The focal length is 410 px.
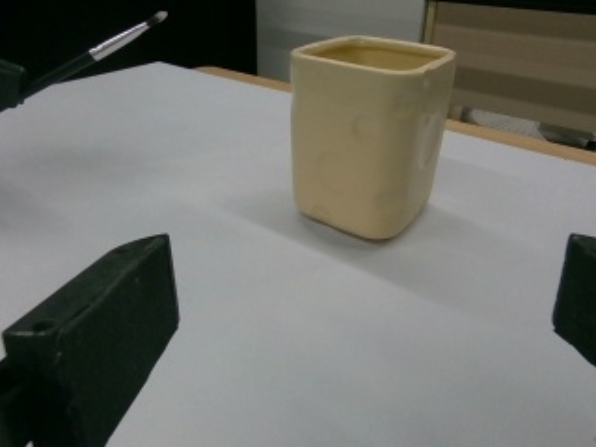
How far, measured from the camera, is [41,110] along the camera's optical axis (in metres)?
0.476

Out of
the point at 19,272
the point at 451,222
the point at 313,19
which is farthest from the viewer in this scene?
the point at 313,19

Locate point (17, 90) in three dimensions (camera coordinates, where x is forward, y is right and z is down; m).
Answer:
(0.259, -0.171, -0.081)

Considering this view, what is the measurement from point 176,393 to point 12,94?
0.212 m

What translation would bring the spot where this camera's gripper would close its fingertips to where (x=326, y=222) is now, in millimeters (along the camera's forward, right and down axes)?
(157, 2, -7)

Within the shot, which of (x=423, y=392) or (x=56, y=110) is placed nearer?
(x=423, y=392)

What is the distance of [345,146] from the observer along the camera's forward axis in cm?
22.6

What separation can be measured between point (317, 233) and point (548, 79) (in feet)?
4.264

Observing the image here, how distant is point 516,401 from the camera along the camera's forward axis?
0.164 meters

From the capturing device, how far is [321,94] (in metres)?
0.220

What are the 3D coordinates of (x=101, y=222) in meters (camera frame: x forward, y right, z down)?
(0.285, -0.133, -0.001)

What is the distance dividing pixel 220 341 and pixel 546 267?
194 mm

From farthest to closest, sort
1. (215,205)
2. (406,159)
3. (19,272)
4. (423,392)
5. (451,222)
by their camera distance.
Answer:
(215,205) > (451,222) > (19,272) > (406,159) > (423,392)

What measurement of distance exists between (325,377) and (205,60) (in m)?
1.619

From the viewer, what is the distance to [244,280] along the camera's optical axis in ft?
0.762

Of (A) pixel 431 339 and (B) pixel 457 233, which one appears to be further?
(B) pixel 457 233

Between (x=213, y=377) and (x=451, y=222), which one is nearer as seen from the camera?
(x=213, y=377)

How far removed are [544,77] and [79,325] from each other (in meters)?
1.485

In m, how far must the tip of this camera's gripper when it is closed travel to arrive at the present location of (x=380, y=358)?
0.095

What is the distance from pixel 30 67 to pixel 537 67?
1.516 metres

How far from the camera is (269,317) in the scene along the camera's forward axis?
20.8cm

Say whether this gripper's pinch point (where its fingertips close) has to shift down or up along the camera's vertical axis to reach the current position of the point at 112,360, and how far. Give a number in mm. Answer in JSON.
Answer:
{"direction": "down", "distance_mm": 17}

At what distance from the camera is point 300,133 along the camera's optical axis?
244 mm

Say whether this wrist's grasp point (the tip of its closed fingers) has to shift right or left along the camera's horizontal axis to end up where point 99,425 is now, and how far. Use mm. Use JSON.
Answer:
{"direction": "left", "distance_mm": 50}

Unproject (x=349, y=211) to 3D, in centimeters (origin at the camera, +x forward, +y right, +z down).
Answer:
(24.7, 3.2, -0.7)

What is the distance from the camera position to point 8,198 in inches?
12.36

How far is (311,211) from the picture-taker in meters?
0.270
